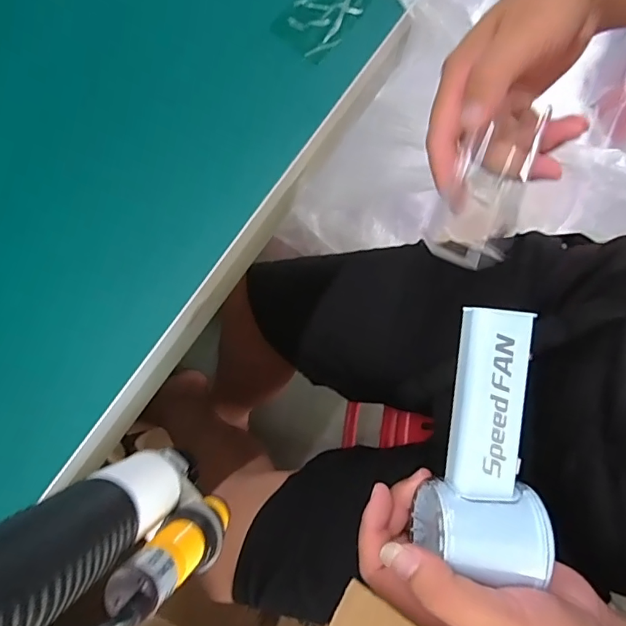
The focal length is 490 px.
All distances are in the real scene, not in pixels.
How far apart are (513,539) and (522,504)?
1.8cm

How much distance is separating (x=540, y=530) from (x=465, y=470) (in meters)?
0.049

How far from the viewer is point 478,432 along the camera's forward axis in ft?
0.830

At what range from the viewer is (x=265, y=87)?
0.527 meters

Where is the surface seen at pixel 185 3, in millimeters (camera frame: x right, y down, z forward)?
(-126, -304, 482)

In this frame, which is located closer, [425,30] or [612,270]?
[425,30]

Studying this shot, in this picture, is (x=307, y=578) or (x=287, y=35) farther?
(x=307, y=578)

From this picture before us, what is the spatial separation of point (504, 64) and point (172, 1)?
1.221 feet

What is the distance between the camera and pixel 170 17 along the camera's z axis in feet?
1.616

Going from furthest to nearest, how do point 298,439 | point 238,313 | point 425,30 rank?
point 298,439, point 238,313, point 425,30

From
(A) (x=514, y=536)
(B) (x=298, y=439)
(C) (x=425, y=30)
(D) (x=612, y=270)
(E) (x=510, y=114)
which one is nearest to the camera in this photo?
(A) (x=514, y=536)

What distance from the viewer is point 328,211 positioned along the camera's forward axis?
0.678 meters

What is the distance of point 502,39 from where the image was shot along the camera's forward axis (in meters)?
0.257

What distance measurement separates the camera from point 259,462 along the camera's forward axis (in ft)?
1.953

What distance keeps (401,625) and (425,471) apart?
8.8 centimetres

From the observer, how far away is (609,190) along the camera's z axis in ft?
1.376

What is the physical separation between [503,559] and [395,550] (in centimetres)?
5.6

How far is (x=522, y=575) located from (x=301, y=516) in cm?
25.3

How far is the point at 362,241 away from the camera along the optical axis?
704 millimetres

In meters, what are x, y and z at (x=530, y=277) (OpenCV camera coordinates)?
(0.190, -0.032, 0.429)

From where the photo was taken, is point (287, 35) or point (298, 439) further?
point (298, 439)

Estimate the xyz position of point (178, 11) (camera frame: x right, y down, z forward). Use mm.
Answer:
(-134, -301, 488)

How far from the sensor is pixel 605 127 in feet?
2.439
